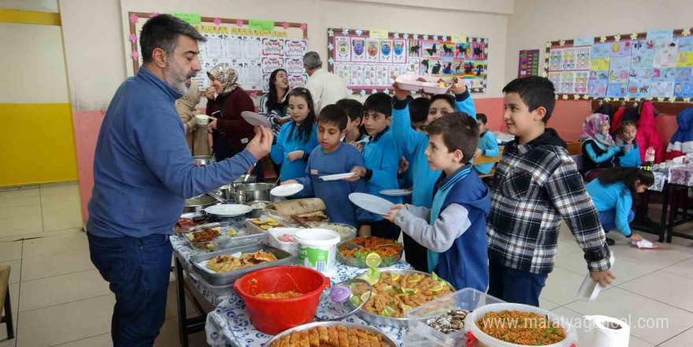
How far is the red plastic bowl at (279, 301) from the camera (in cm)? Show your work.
Endpoints: (232, 286), (329, 286)
Physical span ≈ 28.1 cm
Span in the image = 329 - 232 = 97 px
Focal length ≈ 450 px
Depth = focal length × physical span / span in the image = 450 × 28.1 / 97 = 130.4 cm
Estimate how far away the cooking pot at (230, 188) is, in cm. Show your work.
Endpoints: (215, 196), (255, 175)
Physical span ≈ 27.9 cm
Span in the image = √((255 - 215)² + (196 - 175)²) = 45 px
Depth = focal length × physical span / span in the image = 450 × 27.9 / 45 = 279.0 cm
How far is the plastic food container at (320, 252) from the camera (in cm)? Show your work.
Endpoints: (326, 228), (326, 276)
Physical span ≈ 16.8 cm
Span in the image = 276 - 228 = 48 px
Depth = focal length × physical span / span in the image = 450 × 16.8 / 48 = 157.5 cm
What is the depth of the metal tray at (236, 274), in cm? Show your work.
Endpoints: (196, 273), (293, 256)
Physical span ≈ 35.3 cm
Span in the image = √((293 - 196)² + (273 - 256)²) = 98 px
Depth = focal length × physical span / span in the image = 450 × 35.3 / 98 = 162.1 cm
